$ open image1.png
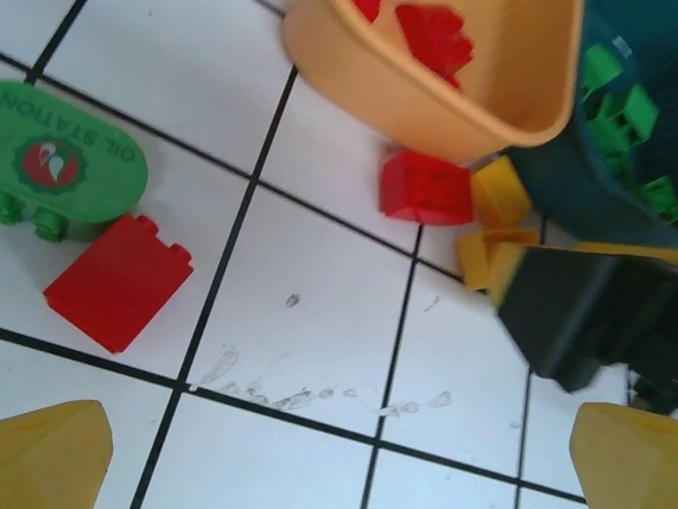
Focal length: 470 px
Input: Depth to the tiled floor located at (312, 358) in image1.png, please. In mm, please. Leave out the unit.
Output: 222
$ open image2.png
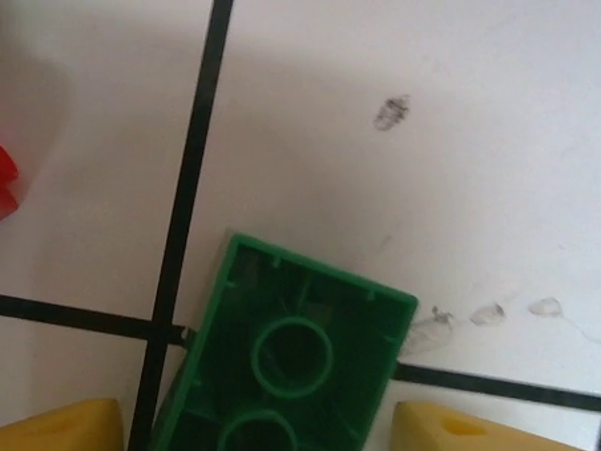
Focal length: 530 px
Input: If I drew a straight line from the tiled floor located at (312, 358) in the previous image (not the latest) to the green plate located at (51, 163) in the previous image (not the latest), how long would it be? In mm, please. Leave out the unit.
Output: 134
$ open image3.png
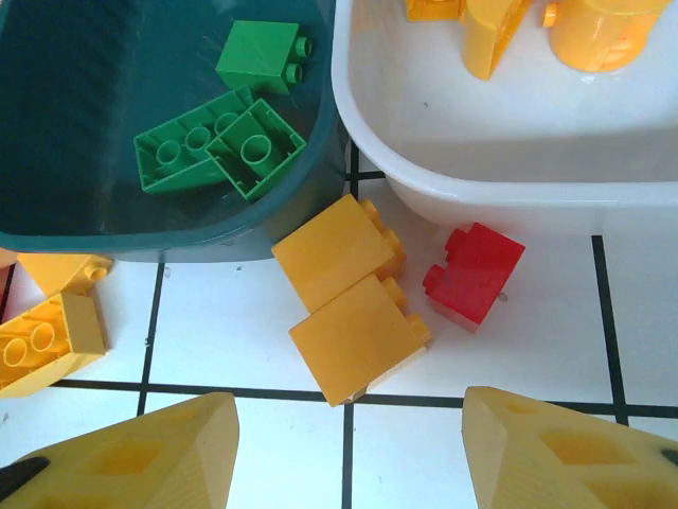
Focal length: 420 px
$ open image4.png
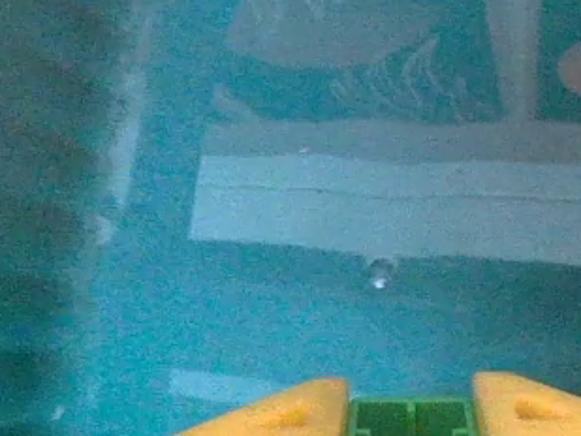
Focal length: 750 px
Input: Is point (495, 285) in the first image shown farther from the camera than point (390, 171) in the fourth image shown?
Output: yes
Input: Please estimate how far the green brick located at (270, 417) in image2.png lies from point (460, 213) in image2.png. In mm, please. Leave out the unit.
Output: 57
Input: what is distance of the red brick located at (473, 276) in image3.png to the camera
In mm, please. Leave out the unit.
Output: 144
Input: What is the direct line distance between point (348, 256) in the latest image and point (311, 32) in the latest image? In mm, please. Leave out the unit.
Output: 53
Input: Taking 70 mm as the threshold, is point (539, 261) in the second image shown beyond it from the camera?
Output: yes
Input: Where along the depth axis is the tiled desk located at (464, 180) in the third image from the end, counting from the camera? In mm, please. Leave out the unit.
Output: 111
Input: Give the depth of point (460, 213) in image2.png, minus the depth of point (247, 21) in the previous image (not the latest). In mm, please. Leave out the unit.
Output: -106
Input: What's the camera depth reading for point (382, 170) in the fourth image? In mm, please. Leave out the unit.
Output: 164
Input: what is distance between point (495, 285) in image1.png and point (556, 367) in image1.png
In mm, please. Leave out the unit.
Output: 48
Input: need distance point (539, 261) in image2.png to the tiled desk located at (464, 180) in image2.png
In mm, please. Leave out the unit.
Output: 24
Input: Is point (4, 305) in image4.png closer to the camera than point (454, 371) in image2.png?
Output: no
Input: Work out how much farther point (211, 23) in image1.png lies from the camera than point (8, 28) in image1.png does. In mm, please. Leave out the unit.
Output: 47
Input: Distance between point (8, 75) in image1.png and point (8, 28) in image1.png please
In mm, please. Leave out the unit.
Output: 21
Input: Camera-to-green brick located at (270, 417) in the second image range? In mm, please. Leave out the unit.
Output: 83
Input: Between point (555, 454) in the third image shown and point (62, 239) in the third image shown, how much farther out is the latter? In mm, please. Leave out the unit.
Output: 82
